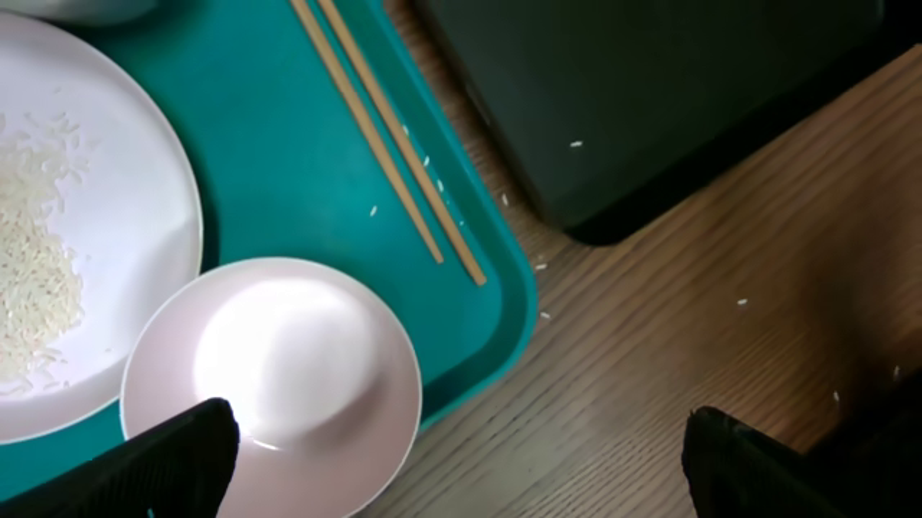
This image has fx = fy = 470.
By how much, and which way, is the pinkish bowl at x=274, y=382 off to the side of the gripper? Roughly is fine.
9 cm to the left

What is the projected distance from the fingertips to the pinkish bowl at x=274, y=382 along the approach direction? Roughly is fine.
11 cm

